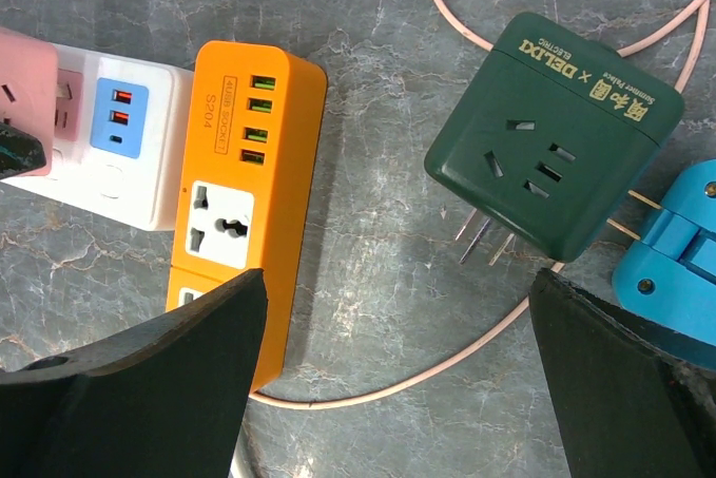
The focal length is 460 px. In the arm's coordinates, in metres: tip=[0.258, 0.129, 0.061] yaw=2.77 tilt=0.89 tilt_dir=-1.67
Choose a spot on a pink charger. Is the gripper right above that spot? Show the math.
Pink charger: at (5, 60)
Where the gripper would land: (437, 259)
Offset right in the image: about -0.162 m
Offset up in the image: about 0.082 m
Image right, in the arm's axes = (cos(yaw), sin(yaw)) = (cos(2.77), sin(2.77)) = (-0.932, 0.363)
Image up, in the arm's axes = (-sin(yaw), cos(yaw)) = (-0.363, -0.932)
Move = offset right * image right + offset up * image up = -0.162 * (-0.932, 0.363) + 0.082 * (-0.363, -0.932) = (0.121, -0.135) m
Target = tip + move = (0.258, 0.129) + (0.121, -0.135) = (0.379, -0.006) m
Distance to move = sqrt(0.121^2 + (-0.135)^2) = 0.181 m
Lined up (within 0.02 m)? 0.181 >= 0.02, so no
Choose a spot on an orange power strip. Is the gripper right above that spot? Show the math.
Orange power strip: at (260, 88)
Where the gripper would land: (437, 259)
Offset right in the image: about -0.068 m
Offset up in the image: about 0.073 m
Image right, in the arm's axes = (cos(yaw), sin(yaw)) = (cos(2.77), sin(2.77)) = (-0.932, 0.363)
Image up, in the arm's axes = (-sin(yaw), cos(yaw)) = (-0.363, -0.932)
Move = offset right * image right + offset up * image up = -0.068 * (-0.932, 0.363) + 0.073 * (-0.363, -0.932) = (0.037, -0.093) m
Target = tip + move = (0.258, 0.129) + (0.037, -0.093) = (0.295, 0.036) m
Distance to move = sqrt(0.037^2 + (-0.093)^2) = 0.100 m
Lined up (within 0.02 m)? 0.100 >= 0.02, so no
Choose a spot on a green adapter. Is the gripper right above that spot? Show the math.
Green adapter: at (564, 118)
Where the gripper would land: (437, 259)
Offset right in the image: about 0.051 m
Offset up in the image: about 0.049 m
Image right, in the arm's axes = (cos(yaw), sin(yaw)) = (cos(2.77), sin(2.77)) = (-0.932, 0.363)
Image up, in the arm's axes = (-sin(yaw), cos(yaw)) = (-0.363, -0.932)
Move = offset right * image right + offset up * image up = 0.051 * (-0.932, 0.363) + 0.049 * (-0.363, -0.932) = (-0.065, -0.027) m
Target = tip + move = (0.258, 0.129) + (-0.065, -0.027) = (0.193, 0.102) m
Distance to move = sqrt((-0.065)^2 + (-0.027)^2) = 0.070 m
Lined up (within 0.02 m)? 0.070 >= 0.02, so no
